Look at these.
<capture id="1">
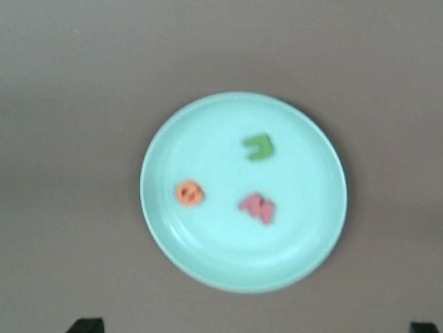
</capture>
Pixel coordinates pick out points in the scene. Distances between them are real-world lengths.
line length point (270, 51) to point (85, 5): 18 centimetres.
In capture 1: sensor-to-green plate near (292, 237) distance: 52 centimetres.
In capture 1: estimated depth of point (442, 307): 51 centimetres.
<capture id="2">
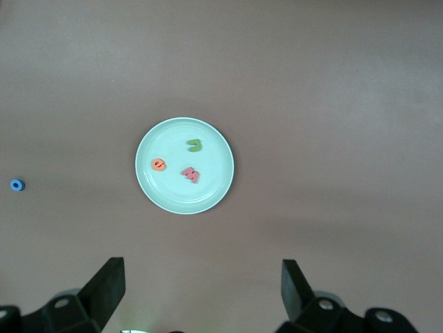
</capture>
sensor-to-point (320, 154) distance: 55 centimetres.
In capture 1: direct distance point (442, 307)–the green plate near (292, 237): 17 centimetres.
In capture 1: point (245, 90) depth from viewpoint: 49 centimetres.
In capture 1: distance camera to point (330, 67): 47 centimetres.
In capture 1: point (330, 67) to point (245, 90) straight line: 8 centimetres.
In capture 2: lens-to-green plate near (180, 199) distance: 57 centimetres.
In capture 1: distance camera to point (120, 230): 56 centimetres.
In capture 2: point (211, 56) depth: 52 centimetres.
